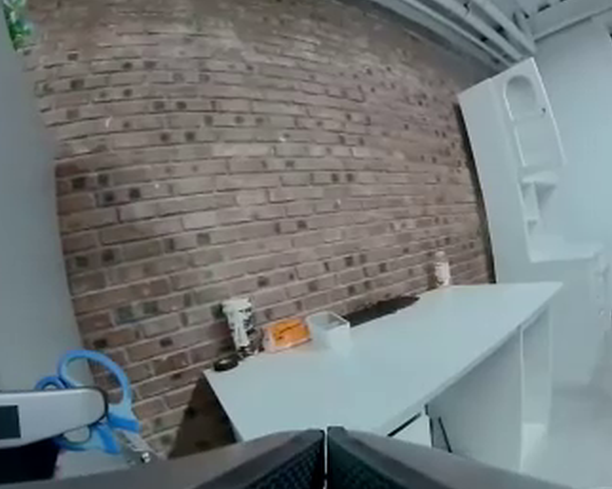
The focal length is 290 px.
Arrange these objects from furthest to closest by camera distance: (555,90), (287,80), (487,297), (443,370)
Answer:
(555,90)
(287,80)
(487,297)
(443,370)

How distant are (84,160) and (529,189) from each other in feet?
7.373

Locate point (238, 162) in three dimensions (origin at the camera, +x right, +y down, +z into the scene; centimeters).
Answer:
(-23.6, -28.9, 100.2)

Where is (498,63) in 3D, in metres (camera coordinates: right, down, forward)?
(1.815, -1.827, 2.281)

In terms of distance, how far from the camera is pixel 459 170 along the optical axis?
168.2cm

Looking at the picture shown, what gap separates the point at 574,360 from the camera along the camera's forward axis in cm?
119.0

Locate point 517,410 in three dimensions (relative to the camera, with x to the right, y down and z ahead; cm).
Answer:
(73.5, 55.4, 74.1)

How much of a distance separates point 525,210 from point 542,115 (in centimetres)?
57.0

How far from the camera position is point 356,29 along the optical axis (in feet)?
4.690

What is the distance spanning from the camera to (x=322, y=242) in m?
1.116

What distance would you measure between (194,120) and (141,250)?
47.0cm

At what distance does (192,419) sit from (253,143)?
967mm

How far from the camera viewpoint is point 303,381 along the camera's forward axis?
1.987 ft

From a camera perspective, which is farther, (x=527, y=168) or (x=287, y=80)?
(x=527, y=168)

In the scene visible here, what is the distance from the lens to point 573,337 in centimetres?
121.0

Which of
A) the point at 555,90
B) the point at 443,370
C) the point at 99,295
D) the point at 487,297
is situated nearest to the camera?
the point at 443,370

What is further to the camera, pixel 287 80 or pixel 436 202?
pixel 436 202

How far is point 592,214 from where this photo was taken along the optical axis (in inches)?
71.31

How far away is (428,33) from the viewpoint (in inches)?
71.94

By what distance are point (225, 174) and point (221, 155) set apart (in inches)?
2.75

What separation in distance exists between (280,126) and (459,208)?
3.839 ft

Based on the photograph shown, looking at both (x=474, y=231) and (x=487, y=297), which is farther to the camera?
(x=474, y=231)

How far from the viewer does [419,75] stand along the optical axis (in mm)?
1640
